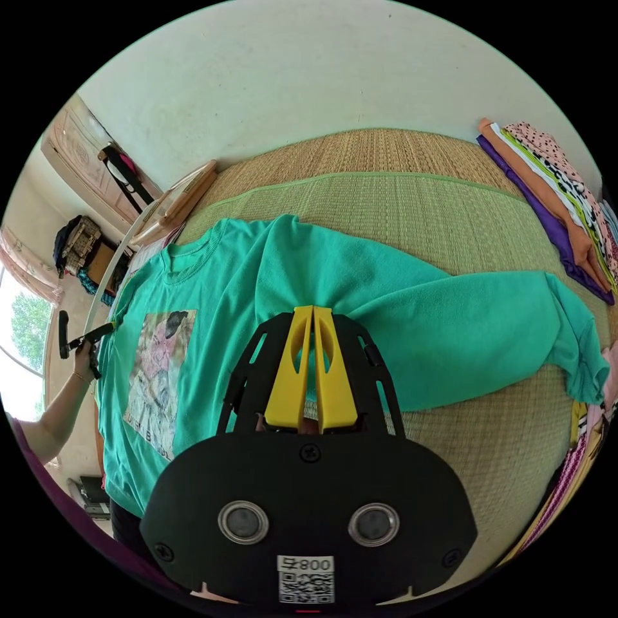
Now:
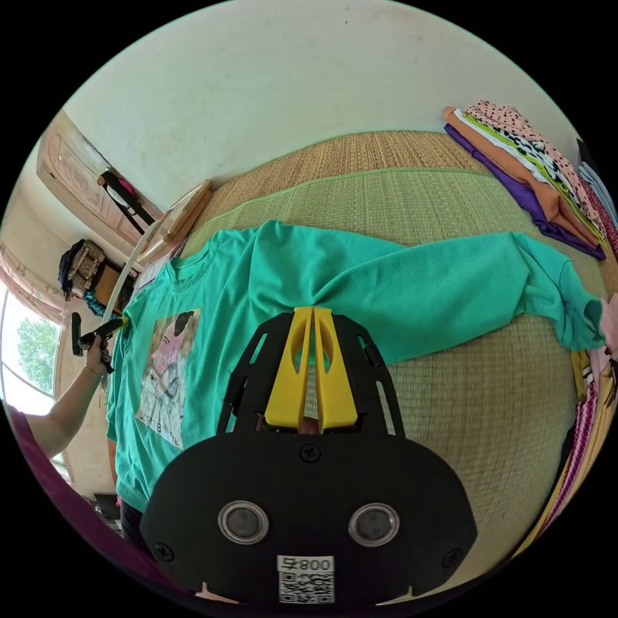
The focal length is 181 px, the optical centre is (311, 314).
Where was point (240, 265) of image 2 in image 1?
[246, 266]
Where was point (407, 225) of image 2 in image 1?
[446, 246]
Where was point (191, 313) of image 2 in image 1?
[185, 313]
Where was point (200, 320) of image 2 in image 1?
[195, 325]
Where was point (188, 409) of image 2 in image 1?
[180, 427]
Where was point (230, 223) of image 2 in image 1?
[235, 211]
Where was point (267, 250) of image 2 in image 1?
[281, 253]
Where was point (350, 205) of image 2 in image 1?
[381, 209]
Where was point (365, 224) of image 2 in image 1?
[399, 237]
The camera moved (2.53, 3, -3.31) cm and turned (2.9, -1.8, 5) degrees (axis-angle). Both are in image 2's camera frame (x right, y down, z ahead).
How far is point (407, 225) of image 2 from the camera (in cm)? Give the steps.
In image 1: (446, 246)
Lens distortion: too large to triangulate
Depth ≈ 18.6 cm
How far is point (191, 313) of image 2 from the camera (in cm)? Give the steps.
In image 1: (185, 313)
Lens distortion: too large to triangulate
Depth ≈ 26.9 cm
